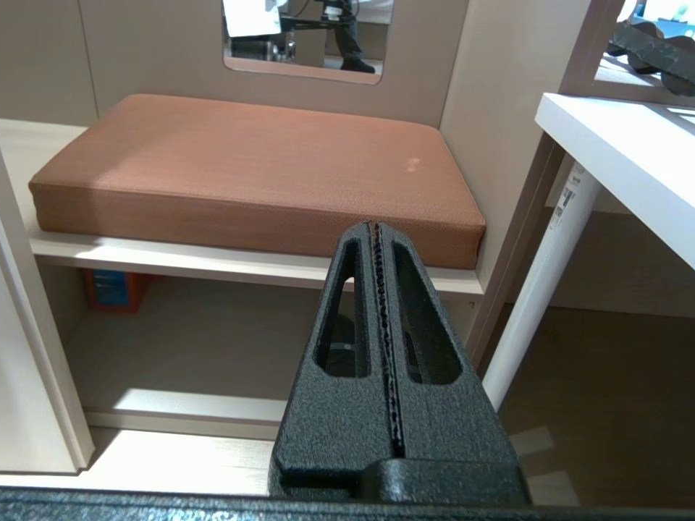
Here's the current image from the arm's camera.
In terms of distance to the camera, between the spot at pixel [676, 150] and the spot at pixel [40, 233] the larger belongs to the spot at pixel [40, 233].
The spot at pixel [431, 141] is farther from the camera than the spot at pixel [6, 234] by 15.8 inches.
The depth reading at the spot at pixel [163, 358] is 37.7 inches.
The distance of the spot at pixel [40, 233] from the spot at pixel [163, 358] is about 14.8 inches.
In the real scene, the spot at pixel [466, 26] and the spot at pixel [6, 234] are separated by 33.9 inches, point to point.
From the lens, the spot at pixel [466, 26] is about 36.3 inches away.
